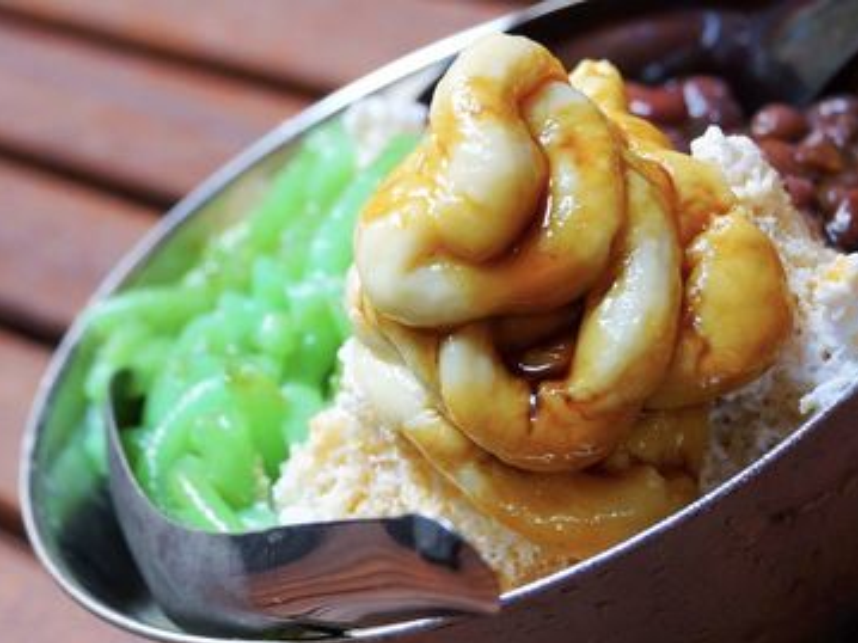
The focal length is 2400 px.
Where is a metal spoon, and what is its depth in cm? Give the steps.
Pixel: (297, 565)
Edge pixels: (125, 536), (498, 598)
Apparent size = √((498 − 125)² + (598 − 536)²) = 378 px
Real size ≈ 4.7 cm
Distance from the camera = focal length × real size ÷ apparent size = 2400 × 4.7 ÷ 378 = 29.8 cm
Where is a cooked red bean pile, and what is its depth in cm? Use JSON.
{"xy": [835, 163], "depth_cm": 36.4}
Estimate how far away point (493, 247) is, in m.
0.289
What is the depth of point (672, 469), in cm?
30.6
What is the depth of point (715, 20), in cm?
40.0
